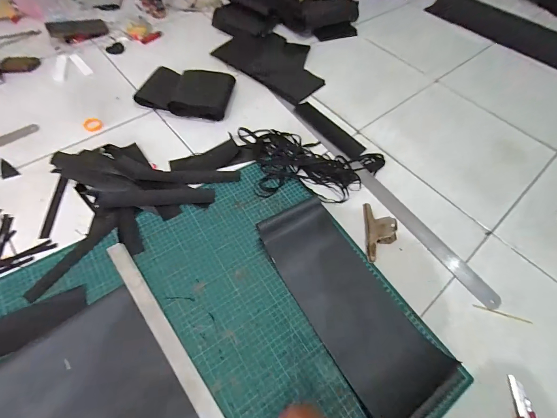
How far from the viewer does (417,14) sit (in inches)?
46.41

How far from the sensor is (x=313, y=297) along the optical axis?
0.54 metres

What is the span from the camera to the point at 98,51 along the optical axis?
88.3 centimetres

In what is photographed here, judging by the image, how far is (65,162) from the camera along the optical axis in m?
0.66

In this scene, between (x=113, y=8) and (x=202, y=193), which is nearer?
(x=202, y=193)

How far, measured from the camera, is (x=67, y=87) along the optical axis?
78.9 cm

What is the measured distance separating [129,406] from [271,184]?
473 mm

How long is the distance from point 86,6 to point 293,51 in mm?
781

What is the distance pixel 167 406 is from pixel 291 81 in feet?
2.77

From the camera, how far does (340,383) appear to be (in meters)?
0.46

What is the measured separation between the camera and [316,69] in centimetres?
99.3

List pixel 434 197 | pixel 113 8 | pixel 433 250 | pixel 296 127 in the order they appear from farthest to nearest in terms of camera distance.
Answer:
pixel 113 8, pixel 296 127, pixel 434 197, pixel 433 250

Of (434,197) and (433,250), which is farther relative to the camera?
(434,197)

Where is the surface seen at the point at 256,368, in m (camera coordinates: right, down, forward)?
(-0.037, 0.263, 0.461)

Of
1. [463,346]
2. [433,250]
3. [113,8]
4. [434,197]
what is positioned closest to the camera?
[463,346]

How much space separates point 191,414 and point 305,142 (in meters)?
0.62

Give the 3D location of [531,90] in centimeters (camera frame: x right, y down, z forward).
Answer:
(86.4, -40.5, 95.2)

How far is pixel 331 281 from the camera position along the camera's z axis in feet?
1.79

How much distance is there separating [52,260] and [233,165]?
1.340ft

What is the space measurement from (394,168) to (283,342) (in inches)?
18.68

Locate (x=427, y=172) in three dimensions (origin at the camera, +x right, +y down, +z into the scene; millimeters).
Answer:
(446, -111, 839)

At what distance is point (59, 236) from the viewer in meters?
0.57

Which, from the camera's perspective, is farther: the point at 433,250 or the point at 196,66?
the point at 196,66
